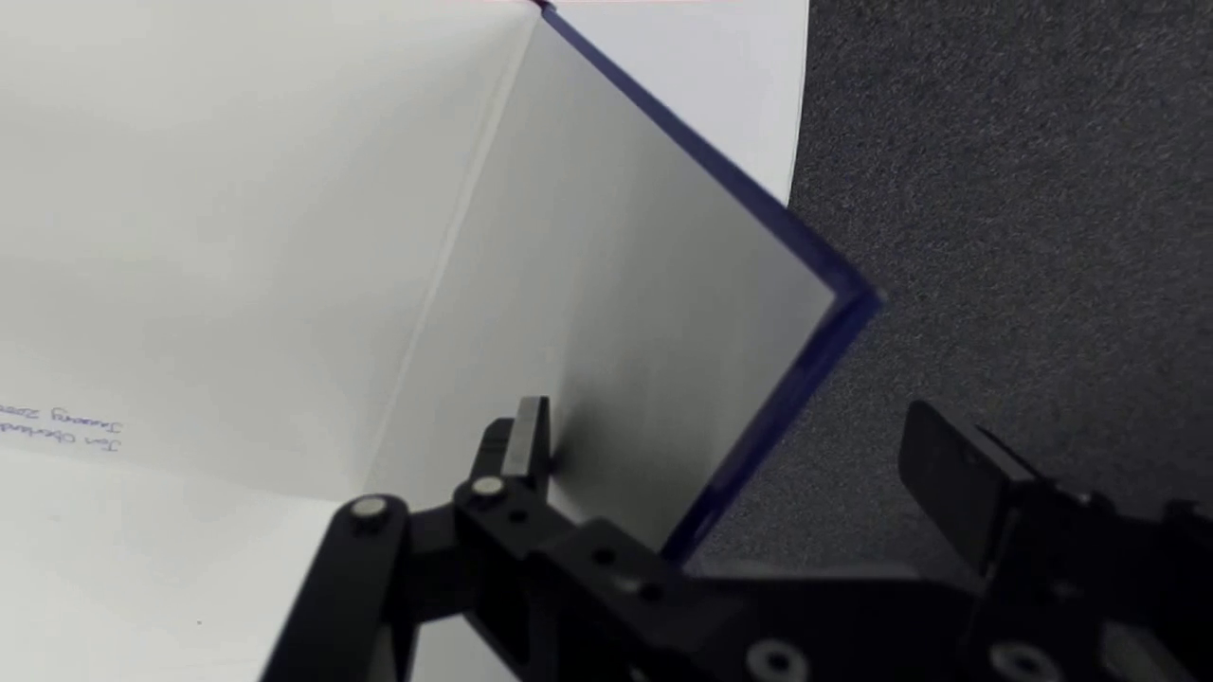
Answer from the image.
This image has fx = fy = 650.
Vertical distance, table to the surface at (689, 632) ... 23.7 centimeters
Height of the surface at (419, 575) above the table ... 20.8 centimeters
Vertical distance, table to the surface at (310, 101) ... 3.4 centimeters
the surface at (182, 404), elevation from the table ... 3.3 centimeters
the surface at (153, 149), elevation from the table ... 3.6 centimeters
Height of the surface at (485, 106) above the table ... 3.2 centimeters
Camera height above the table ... 27.7 centimeters
